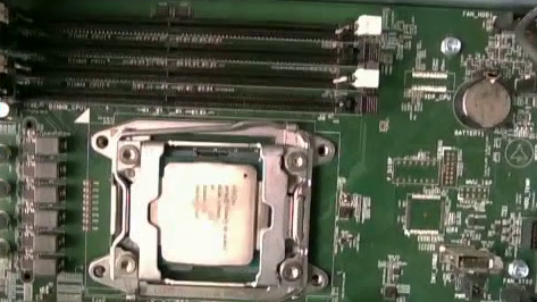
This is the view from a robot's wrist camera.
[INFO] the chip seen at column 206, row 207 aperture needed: 41 mm
